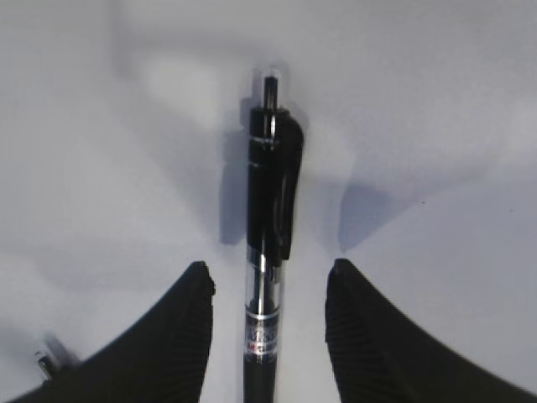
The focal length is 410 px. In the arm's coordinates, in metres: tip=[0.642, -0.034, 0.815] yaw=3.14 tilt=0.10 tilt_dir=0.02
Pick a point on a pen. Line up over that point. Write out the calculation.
Pen: at (270, 193)
Spot straight below the gripper: (268, 256)
Error right in the image ~ 0.001 m
Error up in the image ~ 0.021 m
Image right, in the arm's axes = (cos(yaw), sin(yaw)) = (cos(3.14), sin(3.14)) = (-1.000, 0.002)
Image up, in the arm's axes = (-sin(yaw), cos(yaw)) = (-0.002, -1.000)
Move = error right * image right + error up * image up = 0.001 * (-1.000, 0.002) + 0.021 * (-0.002, -1.000) = (-0.001, -0.021) m
Target = tip + move = (0.642, -0.034) + (-0.001, -0.021) = (0.641, -0.055) m
Length of the move = sqrt((-0.001)**2 + (-0.021)**2) = 0.021 m
Lined up to begin with (within 0.02 m)? 0.021 >= 0.02, so no
